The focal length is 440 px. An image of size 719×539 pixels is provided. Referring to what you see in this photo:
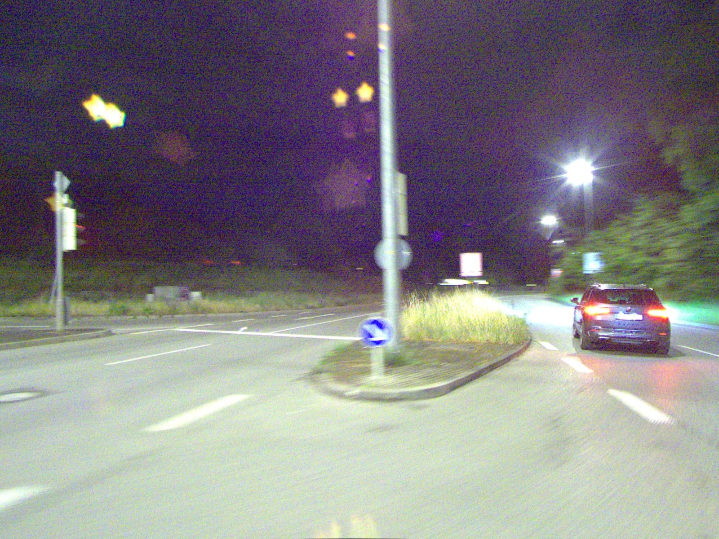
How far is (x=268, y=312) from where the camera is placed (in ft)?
68.0

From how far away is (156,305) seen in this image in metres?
19.8

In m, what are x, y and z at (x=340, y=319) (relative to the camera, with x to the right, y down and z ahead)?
(-0.78, 1.91, 17.62)

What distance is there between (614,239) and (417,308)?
27.3 m

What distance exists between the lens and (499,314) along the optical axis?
12.0 metres

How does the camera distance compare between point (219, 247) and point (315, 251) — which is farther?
point (315, 251)

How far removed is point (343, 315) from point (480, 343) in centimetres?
999

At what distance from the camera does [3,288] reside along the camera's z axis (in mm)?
22996

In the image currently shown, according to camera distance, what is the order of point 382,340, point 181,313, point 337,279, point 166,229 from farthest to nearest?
point 337,279
point 166,229
point 181,313
point 382,340

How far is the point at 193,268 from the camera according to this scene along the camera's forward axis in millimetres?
30655

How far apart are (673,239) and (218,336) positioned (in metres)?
23.4

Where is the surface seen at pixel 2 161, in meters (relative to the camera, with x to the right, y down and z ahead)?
(-53.17, -15.36, 65.67)

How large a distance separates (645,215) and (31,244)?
128ft

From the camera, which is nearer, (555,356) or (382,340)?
(382,340)

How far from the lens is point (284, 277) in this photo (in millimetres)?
35302

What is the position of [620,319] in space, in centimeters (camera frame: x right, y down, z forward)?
(568, 106, 967)

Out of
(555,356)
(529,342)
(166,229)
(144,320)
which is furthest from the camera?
(166,229)

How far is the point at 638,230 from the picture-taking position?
2875 centimetres

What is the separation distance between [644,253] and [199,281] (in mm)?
28149

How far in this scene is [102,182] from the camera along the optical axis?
78.4m

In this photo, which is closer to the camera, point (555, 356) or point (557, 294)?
point (555, 356)

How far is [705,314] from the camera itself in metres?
17.5

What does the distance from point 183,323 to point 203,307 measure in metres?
6.35
